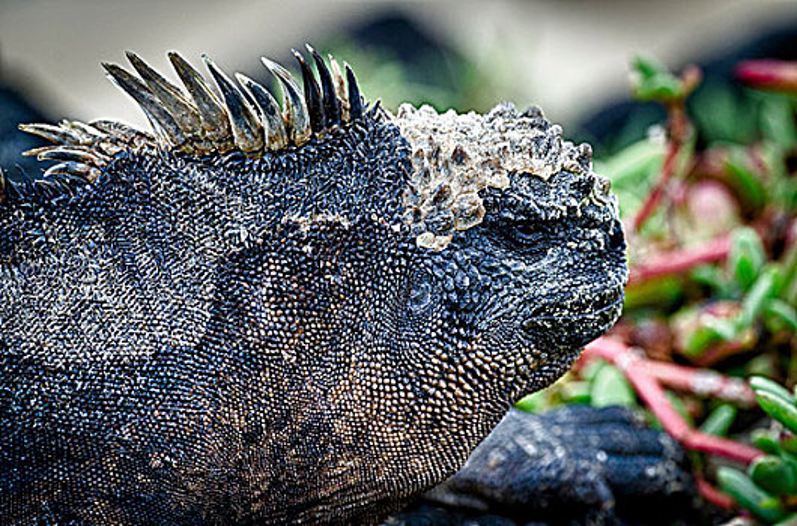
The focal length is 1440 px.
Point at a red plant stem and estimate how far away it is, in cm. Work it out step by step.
Location: (663, 403)
Edges: (593, 341), (748, 463)
Size in the image = √((748 − 593)² + (463 − 341)²) = 197 px
Real size ≈ 5.8 cm
Distance from the camera = focal length × real size / size in the image = 1440 × 5.8 / 197 = 42.4 cm
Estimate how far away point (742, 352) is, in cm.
44.5
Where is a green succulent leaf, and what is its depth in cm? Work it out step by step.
Location: (746, 257)
Edges: (746, 227), (746, 289)
Size in the image = 289 − 227 = 62 px
Real size ≈ 1.9 cm
Distance from the camera = focal length × real size / size in the image = 1440 × 1.9 / 62 = 44.1 cm
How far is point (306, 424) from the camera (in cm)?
32.5
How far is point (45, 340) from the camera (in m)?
0.320
